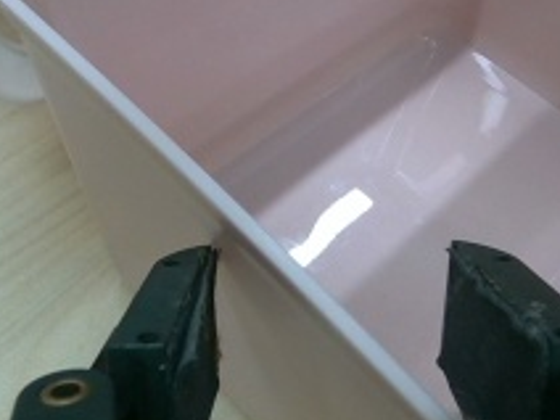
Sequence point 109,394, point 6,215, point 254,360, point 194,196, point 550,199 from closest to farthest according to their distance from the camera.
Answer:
point 109,394 < point 194,196 < point 254,360 < point 6,215 < point 550,199

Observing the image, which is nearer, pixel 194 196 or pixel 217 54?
pixel 194 196

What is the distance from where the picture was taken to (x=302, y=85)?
0.824 ft

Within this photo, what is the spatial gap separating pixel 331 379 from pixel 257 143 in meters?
0.172

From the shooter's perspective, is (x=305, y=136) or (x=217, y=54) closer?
(x=217, y=54)

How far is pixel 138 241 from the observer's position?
156 millimetres

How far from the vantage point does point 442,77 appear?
278 millimetres

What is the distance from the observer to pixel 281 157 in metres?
0.247

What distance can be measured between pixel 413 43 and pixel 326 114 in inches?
2.58

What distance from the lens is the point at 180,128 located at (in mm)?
214

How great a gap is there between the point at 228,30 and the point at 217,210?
13.3 centimetres

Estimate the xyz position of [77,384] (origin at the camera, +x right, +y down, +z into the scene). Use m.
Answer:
(-0.024, 0.020, 0.066)

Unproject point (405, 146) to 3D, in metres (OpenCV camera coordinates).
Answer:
(0.056, -0.028, 0.256)

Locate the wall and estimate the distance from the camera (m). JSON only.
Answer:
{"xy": [257, 278], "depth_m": 0.087}

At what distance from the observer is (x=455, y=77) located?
279 millimetres

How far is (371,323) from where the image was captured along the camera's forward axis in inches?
8.23

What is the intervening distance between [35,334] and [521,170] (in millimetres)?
210

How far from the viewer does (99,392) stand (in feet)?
0.209
